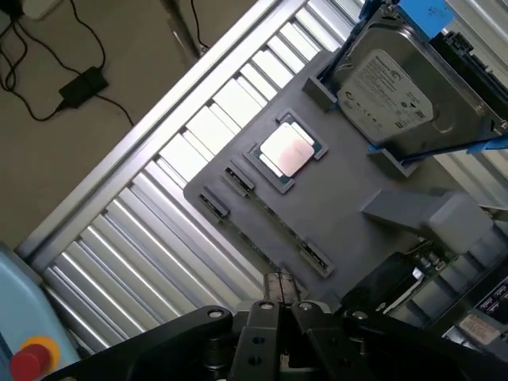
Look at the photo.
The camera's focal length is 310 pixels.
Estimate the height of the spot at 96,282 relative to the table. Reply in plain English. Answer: Relative to the table, the height of the spot at 96,282 is 0.000 m.
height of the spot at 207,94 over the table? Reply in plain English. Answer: Measured up from the table, the spot at 207,94 is at 0.000 m.
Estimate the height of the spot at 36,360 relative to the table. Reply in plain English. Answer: Relative to the table, the height of the spot at 36,360 is 0.060 m.
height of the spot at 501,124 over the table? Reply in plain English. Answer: Relative to the table, the height of the spot at 501,124 is 0.153 m.
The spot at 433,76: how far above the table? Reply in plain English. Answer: Relative to the table, the height of the spot at 433,76 is 0.147 m.
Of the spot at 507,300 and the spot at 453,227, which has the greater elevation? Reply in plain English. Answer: Of the spot at 507,300 and the spot at 453,227, the spot at 453,227 is higher.
